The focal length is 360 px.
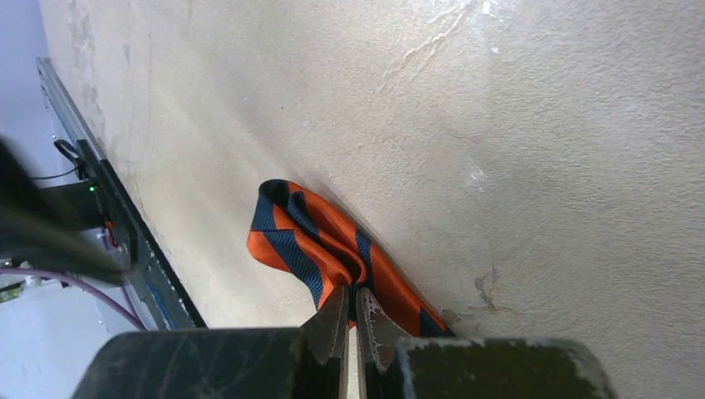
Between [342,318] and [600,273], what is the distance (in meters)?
0.071

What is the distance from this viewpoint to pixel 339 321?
9.9cm

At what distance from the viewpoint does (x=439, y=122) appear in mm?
119

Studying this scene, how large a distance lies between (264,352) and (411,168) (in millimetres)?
105

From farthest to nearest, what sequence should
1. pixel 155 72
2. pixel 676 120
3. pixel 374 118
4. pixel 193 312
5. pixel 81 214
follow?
pixel 81 214 → pixel 193 312 → pixel 155 72 → pixel 374 118 → pixel 676 120

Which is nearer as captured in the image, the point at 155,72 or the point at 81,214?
the point at 155,72

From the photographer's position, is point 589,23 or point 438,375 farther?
point 589,23

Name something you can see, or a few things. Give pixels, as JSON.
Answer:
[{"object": "tie", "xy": [296, 238]}]

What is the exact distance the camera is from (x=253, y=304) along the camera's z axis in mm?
254

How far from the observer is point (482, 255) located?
12.0 centimetres

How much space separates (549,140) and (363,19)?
0.077m

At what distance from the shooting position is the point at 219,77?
20.9 centimetres

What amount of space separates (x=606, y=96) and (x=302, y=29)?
0.384ft

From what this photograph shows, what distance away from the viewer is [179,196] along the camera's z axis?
30.5 cm

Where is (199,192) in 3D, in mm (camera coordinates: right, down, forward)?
(-120, -9, 272)

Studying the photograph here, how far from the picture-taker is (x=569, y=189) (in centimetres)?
9.7

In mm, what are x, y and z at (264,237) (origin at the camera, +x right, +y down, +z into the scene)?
(-41, 14, 156)

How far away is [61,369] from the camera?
2.291 meters
